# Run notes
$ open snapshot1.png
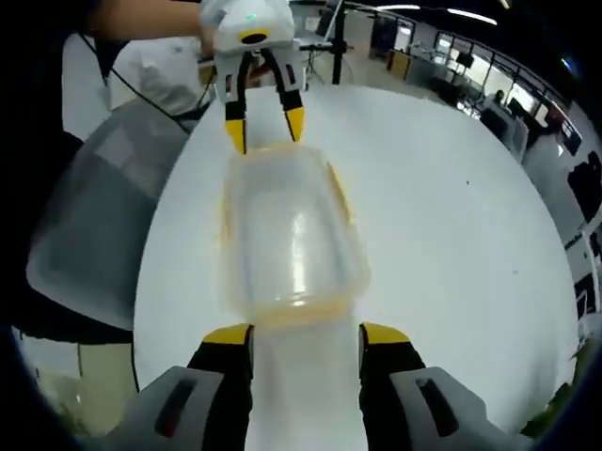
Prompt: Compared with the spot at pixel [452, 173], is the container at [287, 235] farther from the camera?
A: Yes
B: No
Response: B

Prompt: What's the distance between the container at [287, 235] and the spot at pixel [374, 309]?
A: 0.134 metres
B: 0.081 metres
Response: A

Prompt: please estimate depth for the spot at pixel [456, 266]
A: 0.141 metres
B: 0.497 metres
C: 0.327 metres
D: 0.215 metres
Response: D

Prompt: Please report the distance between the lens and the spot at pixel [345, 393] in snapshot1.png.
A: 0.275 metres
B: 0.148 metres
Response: B

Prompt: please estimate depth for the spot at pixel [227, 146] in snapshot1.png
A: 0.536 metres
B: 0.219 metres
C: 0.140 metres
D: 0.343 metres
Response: D

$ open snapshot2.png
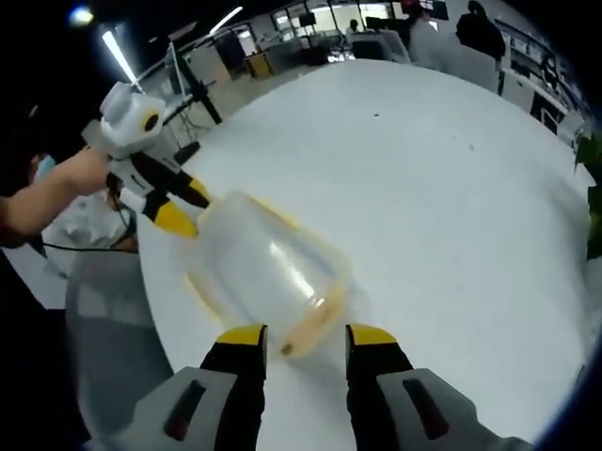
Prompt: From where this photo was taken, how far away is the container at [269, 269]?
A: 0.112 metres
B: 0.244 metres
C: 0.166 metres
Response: B

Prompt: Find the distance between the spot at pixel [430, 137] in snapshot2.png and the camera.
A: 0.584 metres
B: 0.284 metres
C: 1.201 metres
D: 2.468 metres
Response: B

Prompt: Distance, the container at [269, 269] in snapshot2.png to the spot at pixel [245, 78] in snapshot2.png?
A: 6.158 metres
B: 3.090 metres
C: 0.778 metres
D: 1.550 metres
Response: A

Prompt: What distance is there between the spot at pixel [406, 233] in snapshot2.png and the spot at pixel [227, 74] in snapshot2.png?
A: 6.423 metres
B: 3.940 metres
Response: A

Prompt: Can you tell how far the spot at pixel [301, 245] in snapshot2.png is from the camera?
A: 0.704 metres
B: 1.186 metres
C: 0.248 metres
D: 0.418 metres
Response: C

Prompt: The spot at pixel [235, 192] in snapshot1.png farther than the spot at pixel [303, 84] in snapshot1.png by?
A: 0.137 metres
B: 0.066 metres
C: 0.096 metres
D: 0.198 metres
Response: C

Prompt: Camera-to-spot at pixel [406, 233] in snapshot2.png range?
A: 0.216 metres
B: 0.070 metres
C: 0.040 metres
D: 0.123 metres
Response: A

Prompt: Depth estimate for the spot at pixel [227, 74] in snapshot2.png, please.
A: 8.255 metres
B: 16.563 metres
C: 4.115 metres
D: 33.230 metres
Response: C

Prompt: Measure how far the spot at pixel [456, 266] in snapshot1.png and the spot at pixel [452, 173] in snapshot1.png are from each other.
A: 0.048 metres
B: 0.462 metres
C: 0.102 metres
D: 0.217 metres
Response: D

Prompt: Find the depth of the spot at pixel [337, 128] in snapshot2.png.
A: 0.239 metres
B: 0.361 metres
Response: B

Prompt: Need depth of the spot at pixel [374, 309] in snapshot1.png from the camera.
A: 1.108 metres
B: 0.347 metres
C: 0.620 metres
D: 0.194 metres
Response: D

